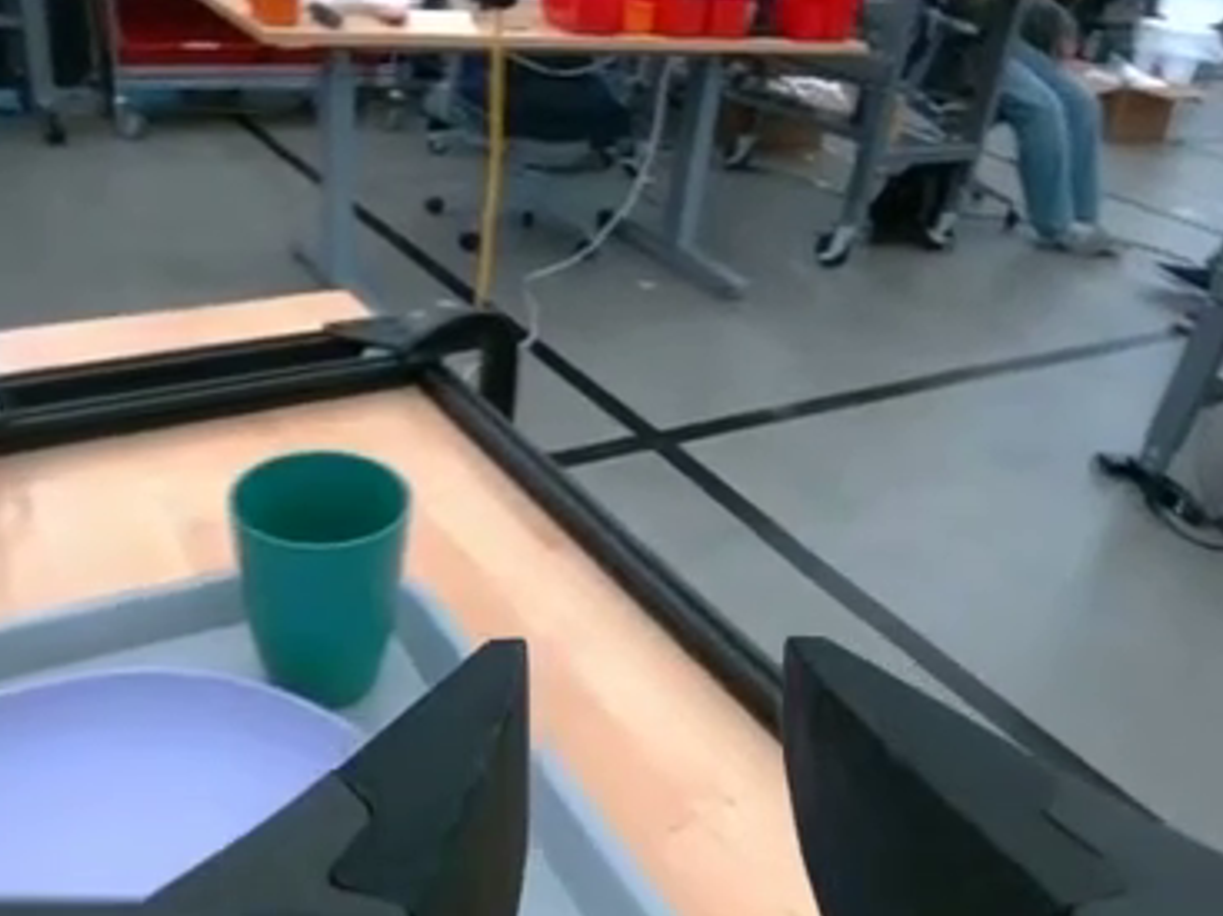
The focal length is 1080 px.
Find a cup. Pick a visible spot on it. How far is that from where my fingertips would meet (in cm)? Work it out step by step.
Where the fingertips would meet: at (652, 678), depth: about 10.9 cm
Cup: at (318, 571), depth: about 45.7 cm
Forward = object depth - fingertip depth = 45.7 - 10.9 = 34.8 cm
Right of the fingertips: about -10.8 cm
Down from the fingertips: about 1.4 cm
Straight-line distance = sqrt(forward^2 + right^2 + down^2) = sqrt(34.8^2 + (-10.8)^2 + 1.4^2) = 36.5 cm
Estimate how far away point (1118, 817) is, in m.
0.068
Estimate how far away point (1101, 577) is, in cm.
218.2
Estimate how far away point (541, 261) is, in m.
3.425
